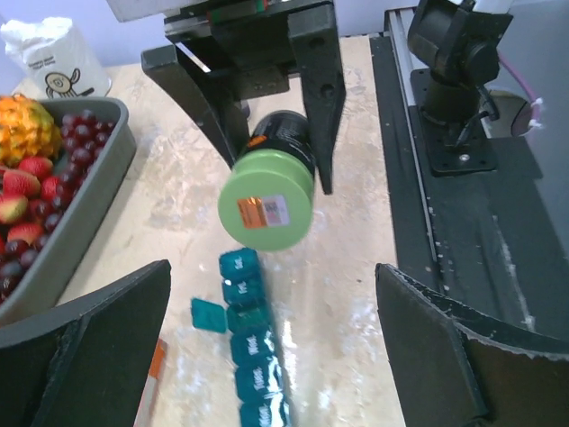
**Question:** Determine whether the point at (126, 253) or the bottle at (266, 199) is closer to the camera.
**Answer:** The bottle at (266, 199).

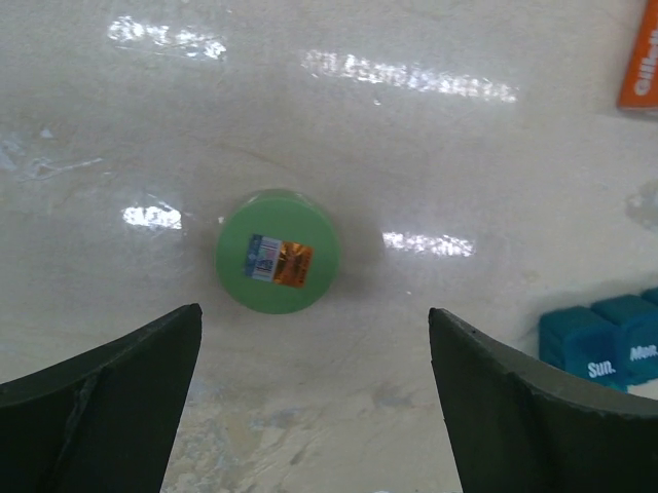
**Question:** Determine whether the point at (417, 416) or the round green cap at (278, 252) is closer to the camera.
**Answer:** The round green cap at (278, 252).

